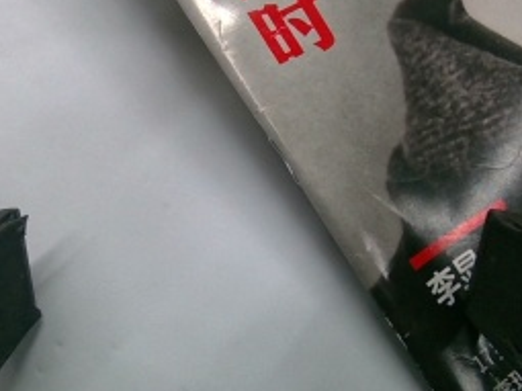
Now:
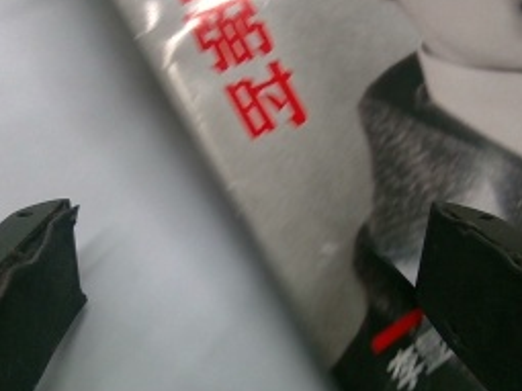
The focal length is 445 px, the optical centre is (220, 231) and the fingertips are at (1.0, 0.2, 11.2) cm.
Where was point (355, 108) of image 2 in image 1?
[384, 29]
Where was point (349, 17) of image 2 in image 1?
out of view
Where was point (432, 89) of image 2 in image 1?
[468, 2]
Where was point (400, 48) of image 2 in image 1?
out of view
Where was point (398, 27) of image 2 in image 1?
out of view
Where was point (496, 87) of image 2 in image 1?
out of view
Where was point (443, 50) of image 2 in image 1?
out of view
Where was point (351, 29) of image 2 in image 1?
out of view
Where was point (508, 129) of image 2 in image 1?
out of view
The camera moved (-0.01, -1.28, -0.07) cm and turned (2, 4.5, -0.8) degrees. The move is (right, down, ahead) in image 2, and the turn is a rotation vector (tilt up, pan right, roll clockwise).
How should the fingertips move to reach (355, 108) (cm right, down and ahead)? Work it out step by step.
In image 1: (384, 29)
Lens distortion: small
Corrected for the turn = (384, 29) rotated by (-2, -4.5, 0.8) degrees = (346, 54)
Disparity in y = 54 − 108 = -54 px
Pixels from centre = 54 − 231 = -177 px
Depth = (focal length × move down − pixels from centre × move ahead) ÷ disparity = (445 × (-1.28) − (-177) × (-0.07)) ÷ (-54) = (-569.6 − 12.39) ÷ (-54) = -581.99 ÷ (-54) = 10.8 cm
Right of the camera = (x − centre x) × depth ÷ focal length = (355 − 220) × 10.8 ÷ 445 = 3.3 cm
Down from the camera = (y − centre y) × depth ÷ focal length = (108 − 231) × 10.8 ÷ 445 = -3.0 cm
From the fingertips = (right, down, depth) − fingertips = (3.3, -3.0, 10.8) − (1.0, 0.2, 11.2) = (2.3, -3.2, -0.4) cm
Between the fingers? no
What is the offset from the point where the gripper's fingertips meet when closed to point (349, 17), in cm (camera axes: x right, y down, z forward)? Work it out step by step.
In image 1: out of view, so can't triangulate
Depth by eye ≈ 11.8 cm
Right of the camera = (x − centre x) × depth ÷ focal length = (349 − 220) × 11.8 ÷ 445 = 3.4 cm
Down from the camera = (y − centre y) × depth ÷ focal length = (17 − 231) × 11.8 ÷ 445 = -5.7 cm
From the fingertips = (right, down, depth) − fingertips = (3.4, -5.7, 11.8) − (1.0, 0.2, 11.2) = (2.4, -5.9, 0.6) cm
Between the fingers? no
